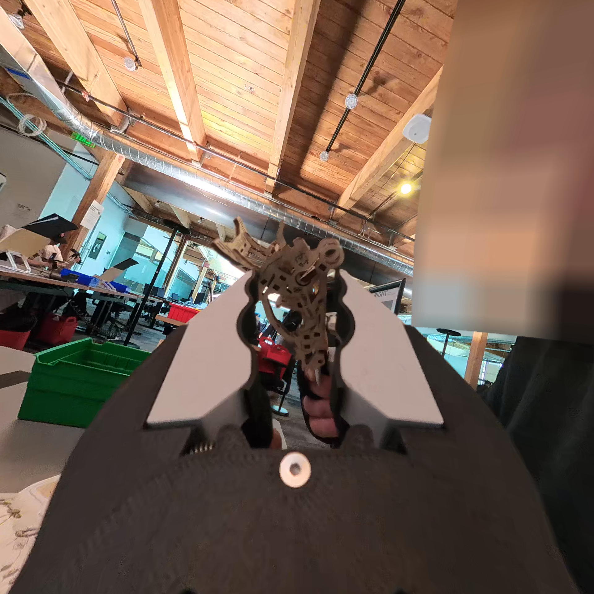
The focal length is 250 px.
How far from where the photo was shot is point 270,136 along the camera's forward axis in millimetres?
3527

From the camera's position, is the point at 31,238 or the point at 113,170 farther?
the point at 113,170

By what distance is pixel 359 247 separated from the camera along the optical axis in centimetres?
430.6

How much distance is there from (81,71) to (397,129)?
3.78 m

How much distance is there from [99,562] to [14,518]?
0.35 meters

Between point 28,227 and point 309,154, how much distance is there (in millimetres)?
3200

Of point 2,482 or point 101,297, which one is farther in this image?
point 101,297

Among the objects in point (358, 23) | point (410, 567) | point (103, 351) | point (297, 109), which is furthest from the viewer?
point (297, 109)

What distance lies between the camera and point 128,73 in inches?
127.70

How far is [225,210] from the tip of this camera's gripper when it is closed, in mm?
4728

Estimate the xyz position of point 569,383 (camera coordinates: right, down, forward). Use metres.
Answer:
(0.268, 0.085, 0.245)

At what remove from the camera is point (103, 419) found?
0.203 ft

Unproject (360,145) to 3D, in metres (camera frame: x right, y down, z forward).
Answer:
(0.802, -1.923, 3.158)

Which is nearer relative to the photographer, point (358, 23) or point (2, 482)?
point (2, 482)

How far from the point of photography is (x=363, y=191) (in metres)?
3.42

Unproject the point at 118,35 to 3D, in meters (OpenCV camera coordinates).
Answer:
(-1.980, -2.912, 2.771)

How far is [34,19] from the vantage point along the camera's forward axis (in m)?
2.90

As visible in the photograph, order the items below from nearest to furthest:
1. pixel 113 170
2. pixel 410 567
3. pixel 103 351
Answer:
pixel 410 567, pixel 103 351, pixel 113 170

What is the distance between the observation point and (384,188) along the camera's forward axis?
3764mm

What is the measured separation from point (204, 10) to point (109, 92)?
7.048 ft

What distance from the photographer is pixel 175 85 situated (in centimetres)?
270.1

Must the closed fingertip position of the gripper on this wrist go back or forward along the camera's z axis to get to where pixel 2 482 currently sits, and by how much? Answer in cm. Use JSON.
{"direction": "forward", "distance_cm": 12.7}

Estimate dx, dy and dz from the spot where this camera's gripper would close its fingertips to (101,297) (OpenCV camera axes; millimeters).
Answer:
(-2384, 21, 2885)

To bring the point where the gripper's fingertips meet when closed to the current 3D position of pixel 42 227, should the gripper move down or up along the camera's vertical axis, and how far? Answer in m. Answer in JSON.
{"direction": "up", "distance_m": 0.553}

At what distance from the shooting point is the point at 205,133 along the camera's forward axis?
3.91 m

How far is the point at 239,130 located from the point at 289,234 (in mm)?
1764

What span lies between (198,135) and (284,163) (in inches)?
51.63
